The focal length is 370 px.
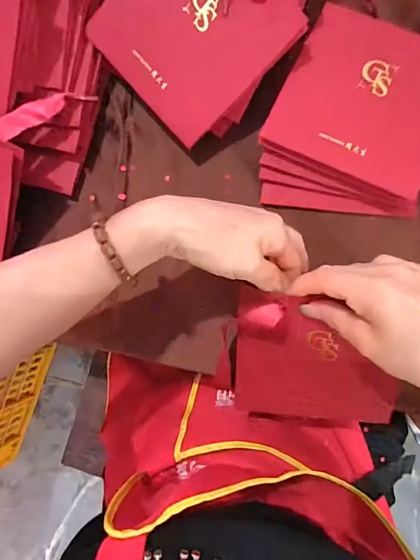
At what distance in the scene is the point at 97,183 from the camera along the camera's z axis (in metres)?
0.36

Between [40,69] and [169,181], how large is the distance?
0.463 feet

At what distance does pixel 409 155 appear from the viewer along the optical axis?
0.994 feet

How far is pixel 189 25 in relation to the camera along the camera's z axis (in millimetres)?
314

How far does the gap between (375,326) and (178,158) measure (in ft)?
0.77

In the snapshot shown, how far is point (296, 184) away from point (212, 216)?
133mm

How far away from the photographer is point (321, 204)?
335 mm

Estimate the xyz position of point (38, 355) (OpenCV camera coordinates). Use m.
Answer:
(-0.395, 0.175, 0.880)

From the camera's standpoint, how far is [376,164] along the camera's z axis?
307 mm

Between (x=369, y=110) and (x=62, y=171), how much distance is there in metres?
0.28

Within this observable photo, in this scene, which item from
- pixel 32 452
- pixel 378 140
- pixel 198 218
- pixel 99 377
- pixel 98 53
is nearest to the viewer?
pixel 198 218

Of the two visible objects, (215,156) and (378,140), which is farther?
(215,156)

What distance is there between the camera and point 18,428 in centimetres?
87.1

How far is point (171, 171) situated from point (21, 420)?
77.7 centimetres

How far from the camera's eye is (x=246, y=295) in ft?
0.98

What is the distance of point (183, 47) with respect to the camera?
1.050 ft

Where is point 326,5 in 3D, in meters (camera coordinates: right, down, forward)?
(0.105, -0.246, 0.332)

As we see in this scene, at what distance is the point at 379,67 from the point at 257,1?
11.6 cm

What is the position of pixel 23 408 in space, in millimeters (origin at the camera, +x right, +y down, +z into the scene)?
(-425, 295, 872)

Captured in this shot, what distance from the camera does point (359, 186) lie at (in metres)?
0.32

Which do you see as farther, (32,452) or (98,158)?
(32,452)

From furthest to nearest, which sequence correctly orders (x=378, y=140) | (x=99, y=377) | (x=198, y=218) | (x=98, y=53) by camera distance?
1. (x=99, y=377)
2. (x=98, y=53)
3. (x=378, y=140)
4. (x=198, y=218)

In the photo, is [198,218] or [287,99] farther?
[287,99]
